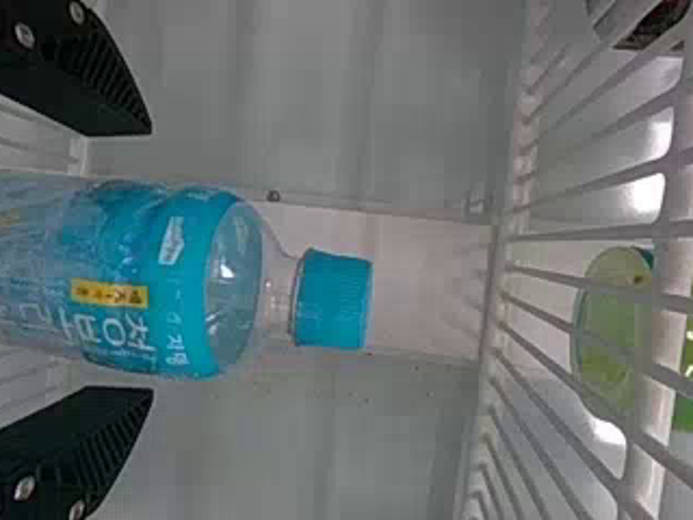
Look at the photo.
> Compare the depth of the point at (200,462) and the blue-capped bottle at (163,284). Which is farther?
The point at (200,462) is further away.
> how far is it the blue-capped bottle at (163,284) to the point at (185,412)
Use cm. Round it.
Approximately 23 cm.
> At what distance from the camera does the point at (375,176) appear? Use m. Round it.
About 0.31 m from the camera.
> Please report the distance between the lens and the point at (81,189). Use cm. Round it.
15 cm.
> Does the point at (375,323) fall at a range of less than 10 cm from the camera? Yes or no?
no
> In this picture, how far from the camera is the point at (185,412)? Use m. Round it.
Estimated at 0.32 m.
